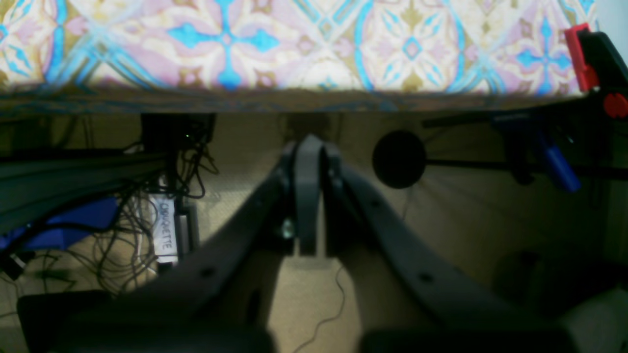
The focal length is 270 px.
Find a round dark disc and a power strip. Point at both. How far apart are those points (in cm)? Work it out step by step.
Round dark disc: at (399, 159), depth ~ 103.1 cm
Power strip: at (164, 230), depth ~ 80.0 cm
Offset across the image ~ 80.7 cm
Depth offset = 103.1 - 80.0 = 23.1 cm
Straight-line distance = sqrt(offset across the image**2 + depth offset**2) = sqrt(80.7**2 + 23.1**2) = 83.9 cm
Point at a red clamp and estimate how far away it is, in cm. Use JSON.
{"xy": [581, 55], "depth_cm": 22.6}
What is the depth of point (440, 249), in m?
1.154
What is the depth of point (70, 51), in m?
0.139
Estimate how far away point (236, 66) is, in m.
0.160
